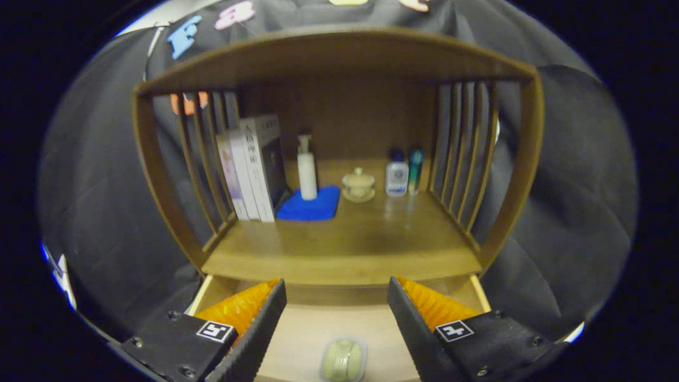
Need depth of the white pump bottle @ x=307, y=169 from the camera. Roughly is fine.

Somewhere near 50 cm.

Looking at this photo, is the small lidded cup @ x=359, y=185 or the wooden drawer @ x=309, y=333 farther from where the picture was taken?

The small lidded cup, it's more distant.

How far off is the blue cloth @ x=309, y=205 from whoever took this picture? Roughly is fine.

About 47 cm from the camera.

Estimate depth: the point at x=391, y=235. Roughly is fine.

Its depth is about 38 cm.

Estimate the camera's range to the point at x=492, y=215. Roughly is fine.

72 cm or so.

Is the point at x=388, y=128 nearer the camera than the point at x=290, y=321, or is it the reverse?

Closer: the point at x=290, y=321

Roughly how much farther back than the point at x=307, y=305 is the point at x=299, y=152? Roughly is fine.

Just about 15 cm.

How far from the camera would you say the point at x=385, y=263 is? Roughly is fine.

31 cm.

